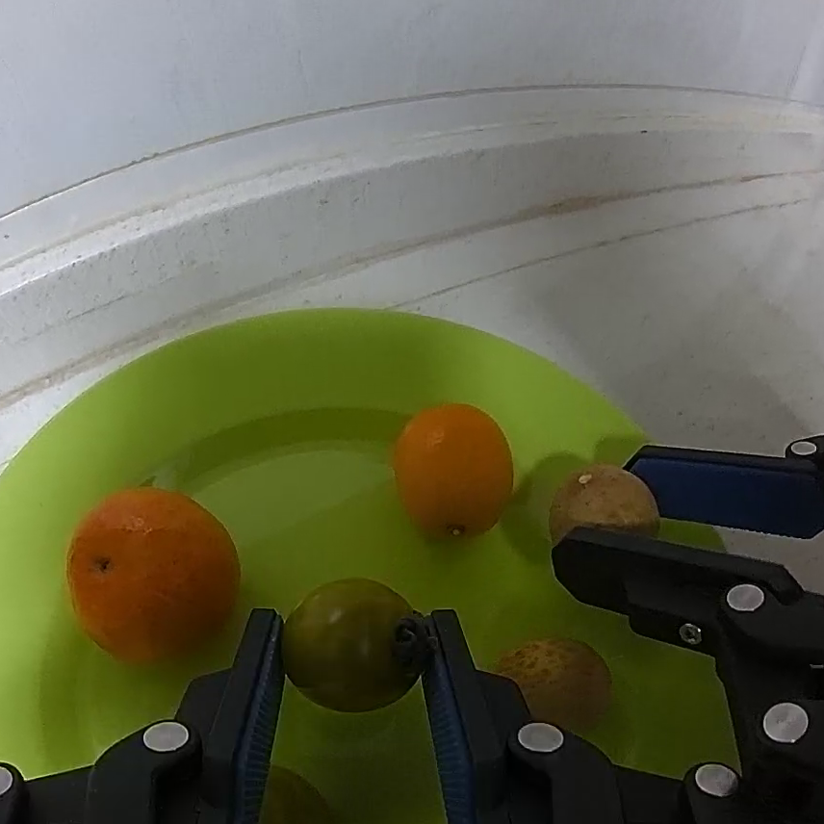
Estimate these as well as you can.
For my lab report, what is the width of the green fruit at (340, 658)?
2.1 cm

